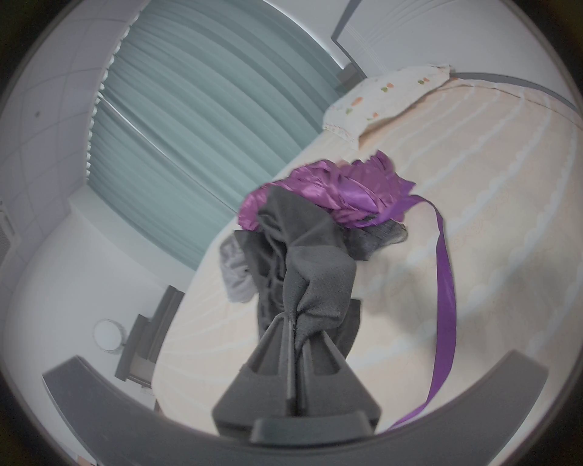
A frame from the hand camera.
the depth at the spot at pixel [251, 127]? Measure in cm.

117.5 cm

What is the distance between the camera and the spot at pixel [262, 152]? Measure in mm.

1320 mm

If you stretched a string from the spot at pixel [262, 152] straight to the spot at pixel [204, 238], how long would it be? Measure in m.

1.426 m

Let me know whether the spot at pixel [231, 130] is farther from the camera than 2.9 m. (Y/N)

N

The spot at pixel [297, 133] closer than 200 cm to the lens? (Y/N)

Y

